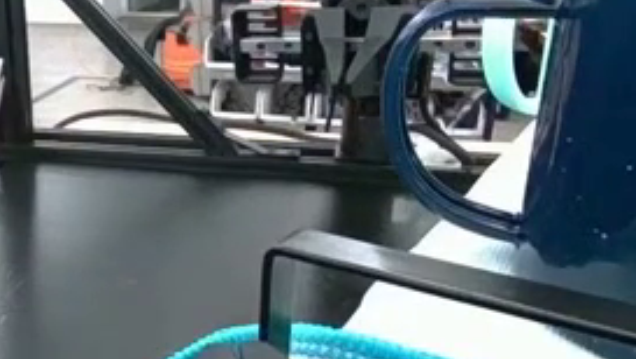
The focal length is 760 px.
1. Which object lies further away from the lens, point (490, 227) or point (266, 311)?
point (490, 227)
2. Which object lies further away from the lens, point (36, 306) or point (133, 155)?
point (133, 155)
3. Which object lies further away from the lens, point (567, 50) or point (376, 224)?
point (376, 224)
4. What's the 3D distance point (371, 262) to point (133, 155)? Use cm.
approximately 64.0 centimeters
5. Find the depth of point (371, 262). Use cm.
approximately 12.4 centimeters
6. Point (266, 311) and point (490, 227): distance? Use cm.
approximately 7.9 centimeters
